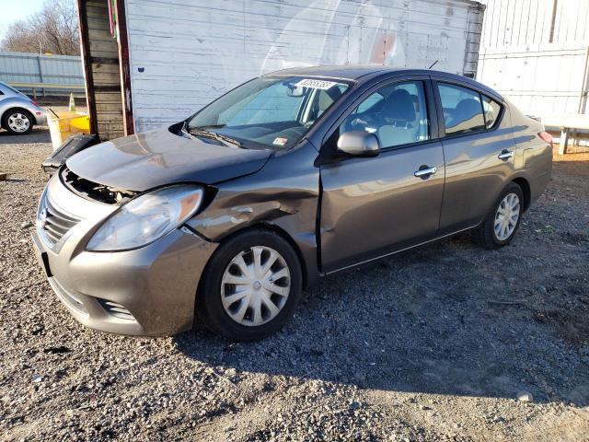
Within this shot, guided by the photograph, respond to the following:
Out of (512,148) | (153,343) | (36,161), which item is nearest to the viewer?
(153,343)

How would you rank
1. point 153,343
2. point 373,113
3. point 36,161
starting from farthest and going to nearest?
point 36,161 → point 373,113 → point 153,343

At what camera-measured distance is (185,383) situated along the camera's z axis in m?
2.75

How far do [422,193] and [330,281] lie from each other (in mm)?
1010

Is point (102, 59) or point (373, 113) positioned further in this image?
point (102, 59)

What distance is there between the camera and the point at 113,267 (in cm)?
267

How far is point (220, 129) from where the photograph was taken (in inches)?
151

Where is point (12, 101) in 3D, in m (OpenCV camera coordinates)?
(-7.37, -3.11, 13.30)

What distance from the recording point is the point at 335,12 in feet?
26.6

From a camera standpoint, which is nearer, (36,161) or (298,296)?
(298,296)

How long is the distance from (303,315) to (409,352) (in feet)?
2.53

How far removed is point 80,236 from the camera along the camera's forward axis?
9.01ft

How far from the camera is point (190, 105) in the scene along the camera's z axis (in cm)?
723

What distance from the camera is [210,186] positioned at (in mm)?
2879

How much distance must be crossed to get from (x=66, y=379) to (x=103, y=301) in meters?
0.45

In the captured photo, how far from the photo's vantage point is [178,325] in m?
2.87

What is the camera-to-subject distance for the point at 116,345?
3080mm

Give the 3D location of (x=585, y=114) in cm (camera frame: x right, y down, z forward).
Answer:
(695, -254, 1215)

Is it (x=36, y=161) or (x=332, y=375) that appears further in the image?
(x=36, y=161)

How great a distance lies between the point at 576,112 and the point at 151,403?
13.1m

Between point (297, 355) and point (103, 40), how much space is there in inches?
266

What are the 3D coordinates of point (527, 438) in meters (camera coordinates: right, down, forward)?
(1.15, 1.07, 2.51)

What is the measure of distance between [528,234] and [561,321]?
2155 mm
